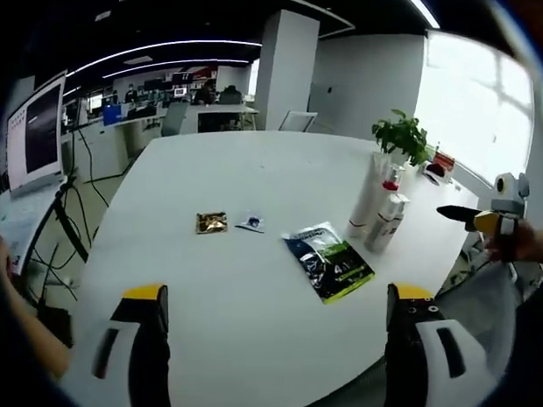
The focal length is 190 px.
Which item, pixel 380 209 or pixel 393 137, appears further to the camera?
pixel 393 137

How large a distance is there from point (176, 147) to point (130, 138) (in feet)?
7.678

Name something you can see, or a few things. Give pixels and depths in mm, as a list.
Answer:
- dark green-and-black flat sachet (330,263): 302 mm
- small gold foil packet (211,222): 366 mm
- white oval tabletop (229,291): 247 mm
- small white-and-blue packet (250,223): 379 mm
- green potted plant (403,136): 776 mm

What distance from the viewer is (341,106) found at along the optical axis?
282.2 cm

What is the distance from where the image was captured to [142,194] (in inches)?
16.67

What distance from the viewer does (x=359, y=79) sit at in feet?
7.577

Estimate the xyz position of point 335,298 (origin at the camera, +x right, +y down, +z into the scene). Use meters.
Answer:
(0.098, 0.148, 0.247)

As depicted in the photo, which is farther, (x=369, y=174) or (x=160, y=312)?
(x=369, y=174)

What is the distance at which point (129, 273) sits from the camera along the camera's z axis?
0.231 m

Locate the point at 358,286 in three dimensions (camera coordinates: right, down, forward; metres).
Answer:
(0.146, 0.141, 0.265)

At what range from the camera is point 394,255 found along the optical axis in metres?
0.329

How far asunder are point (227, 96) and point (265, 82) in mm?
1269

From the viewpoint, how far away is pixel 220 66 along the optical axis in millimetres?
4742

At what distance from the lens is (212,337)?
0.183 meters

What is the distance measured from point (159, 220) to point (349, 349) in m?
0.423

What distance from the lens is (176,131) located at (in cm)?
167.1

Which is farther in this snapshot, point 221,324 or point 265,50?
point 265,50

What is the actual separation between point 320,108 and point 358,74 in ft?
3.616
